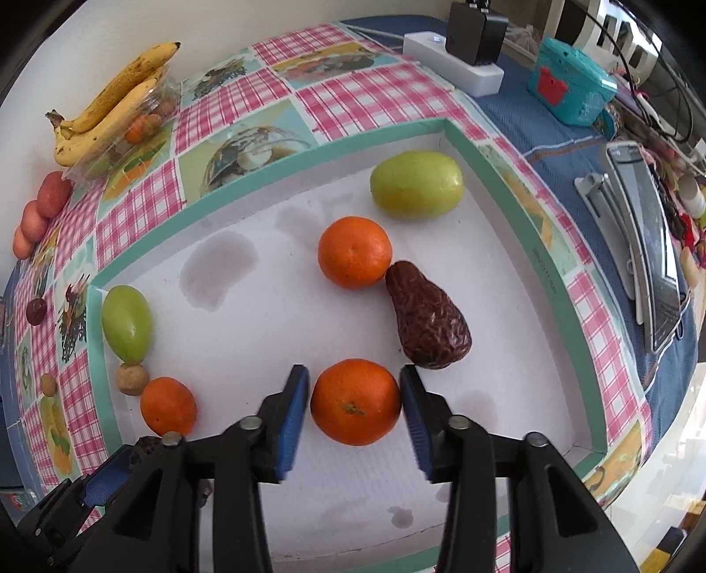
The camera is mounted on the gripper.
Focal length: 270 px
### Given a maximum jaw aperture of 22 millimeters, is the orange seen at 355,401 narrow enough to be grasped between the jaws?
No

### Across the image, toward the tray seen at 551,282, which way does the orange seen at 355,401 need to go? Left or right?
Right

### Is the orange seen at 355,401 positioned on the right or on the left of the small brown fruit seen at 132,377, as seen in the image?
Right

### quick one: in the image, would the tray seen at 551,282 go down or up to get to the small brown fruit seen at 132,377?
Down

### Please state whether the tray seen at 551,282 is down or up from the orange seen at 355,401 in the image frame.
Up

